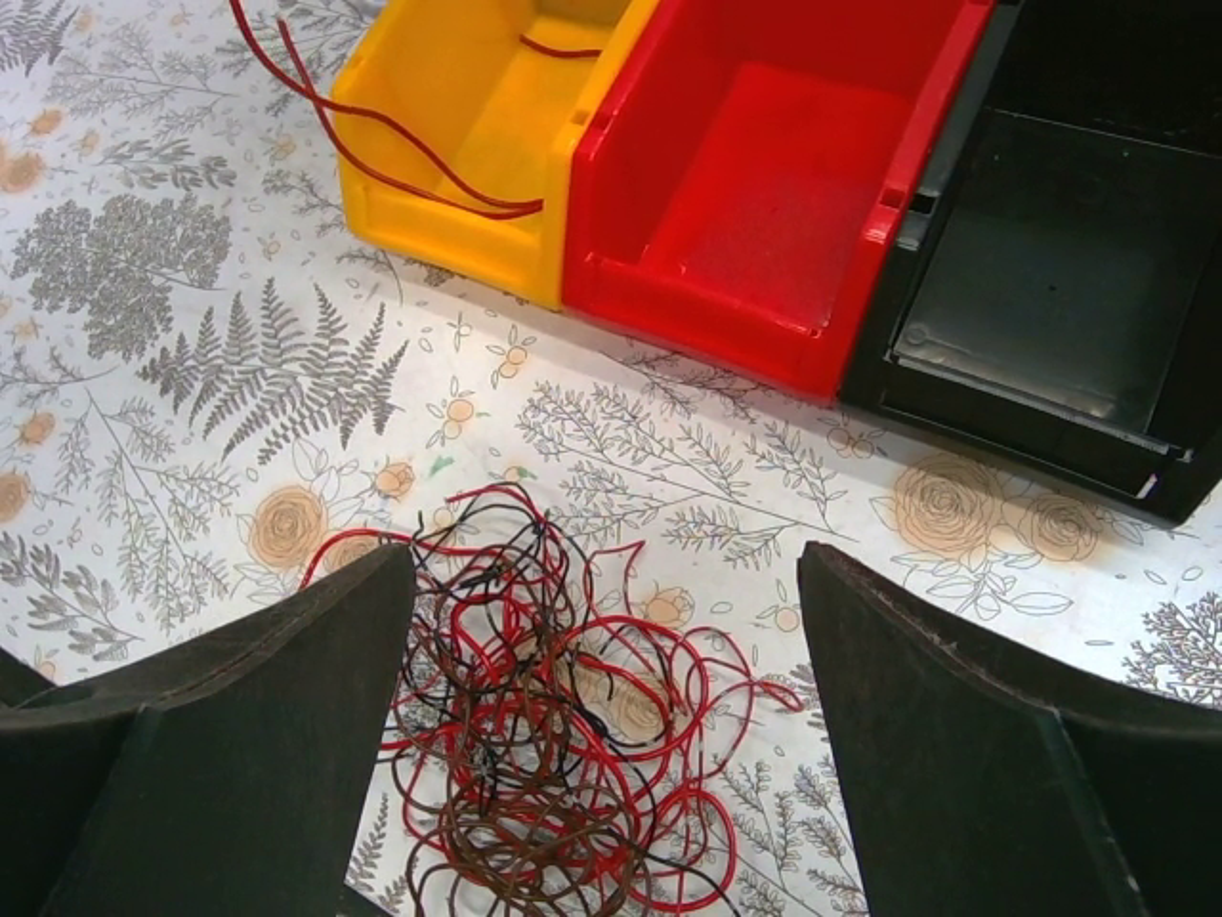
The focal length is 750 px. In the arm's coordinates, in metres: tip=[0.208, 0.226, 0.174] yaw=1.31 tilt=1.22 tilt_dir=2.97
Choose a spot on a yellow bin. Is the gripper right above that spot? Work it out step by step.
Yellow bin: pixel (503, 109)
Going straight down, the gripper lands at: (701, 645)
Offset right in the picture: about -0.094 m
Offset up in the picture: about 0.278 m
Picture right, in the arm's axes = (cos(yaw), sin(yaw)) = (cos(1.31), sin(1.31)) = (0.258, 0.966)
Picture up, in the arm's axes = (-sin(yaw), cos(yaw)) = (-0.966, 0.258)
Move = offset right * picture right + offset up * picture up = -0.094 * (0.258, 0.966) + 0.278 * (-0.966, 0.258) = (-0.293, -0.019) m
Goal = tip + move = (0.208, 0.226) + (-0.293, -0.019) = (-0.085, 0.207) m
Distance to move = sqrt((-0.293)^2 + (-0.019)^2) = 0.294 m
Lined up (within 0.02 m)? 0.294 >= 0.02, so no
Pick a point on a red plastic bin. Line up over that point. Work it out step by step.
Red plastic bin: pixel (753, 153)
Going straight down, the gripper lands at: (701, 645)
Offset right in the picture: about 0.034 m
Offset up in the picture: about 0.227 m
Picture right, in the arm's axes = (cos(yaw), sin(yaw)) = (cos(1.31), sin(1.31)) = (0.258, 0.966)
Picture up, in the arm's axes = (-sin(yaw), cos(yaw)) = (-0.966, 0.258)
Move = offset right * picture right + offset up * picture up = 0.034 * (0.258, 0.966) + 0.227 * (-0.966, 0.258) = (-0.211, 0.091) m
Goal = tip + move = (0.208, 0.226) + (-0.211, 0.091) = (-0.003, 0.317) m
Distance to move = sqrt((-0.211)^2 + 0.091^2) = 0.230 m
Lined up before moving (within 0.02 m)? 0.230 >= 0.02, so no
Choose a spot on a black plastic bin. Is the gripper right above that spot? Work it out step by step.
Black plastic bin: pixel (1041, 329)
Going straight down, the gripper lands at: (701, 645)
Offset right in the picture: about 0.142 m
Offset up in the picture: about 0.122 m
Picture right, in the arm's axes = (cos(yaw), sin(yaw)) = (cos(1.31), sin(1.31)) = (0.258, 0.966)
Picture up, in the arm's axes = (-sin(yaw), cos(yaw)) = (-0.966, 0.258)
Move = offset right * picture right + offset up * picture up = 0.142 * (0.258, 0.966) + 0.122 * (-0.966, 0.258) = (-0.081, 0.169) m
Goal = tip + move = (0.208, 0.226) + (-0.081, 0.169) = (0.127, 0.395) m
Distance to move = sqrt((-0.081)^2 + 0.169^2) = 0.187 m
Lined up (within 0.02 m)? 0.187 >= 0.02, so no
